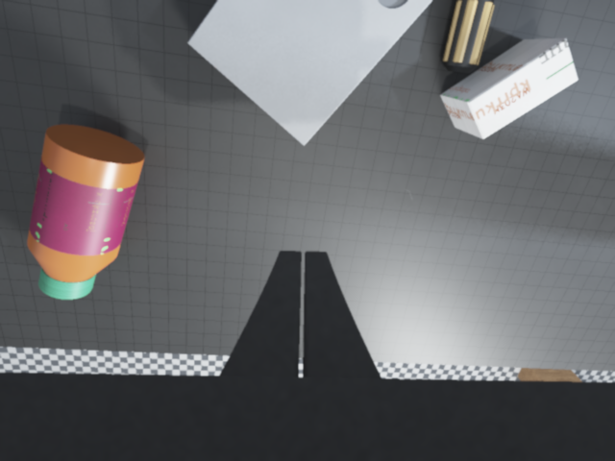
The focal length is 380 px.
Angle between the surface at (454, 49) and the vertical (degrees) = 23
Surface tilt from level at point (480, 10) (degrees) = 9
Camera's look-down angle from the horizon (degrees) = 64
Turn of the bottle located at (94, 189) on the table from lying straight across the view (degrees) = 66
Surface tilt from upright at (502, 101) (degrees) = 90
